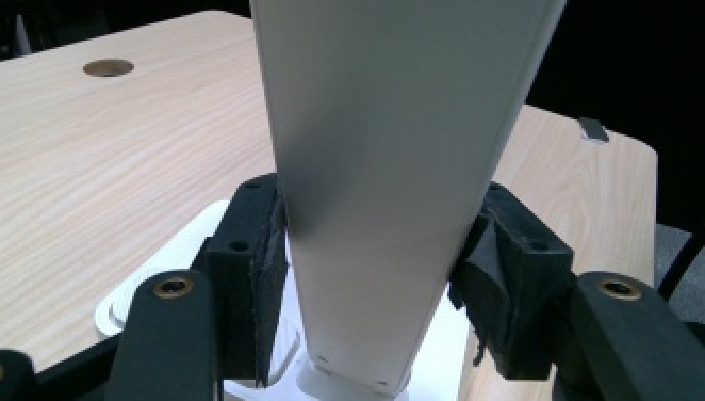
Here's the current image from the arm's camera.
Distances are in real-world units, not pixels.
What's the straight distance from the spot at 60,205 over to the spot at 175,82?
210 mm
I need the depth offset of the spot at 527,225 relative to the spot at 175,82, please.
-371 mm
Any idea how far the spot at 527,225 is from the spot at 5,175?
349 mm
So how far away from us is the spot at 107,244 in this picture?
269 mm
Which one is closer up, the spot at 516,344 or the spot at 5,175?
the spot at 516,344
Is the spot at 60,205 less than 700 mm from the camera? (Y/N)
Y
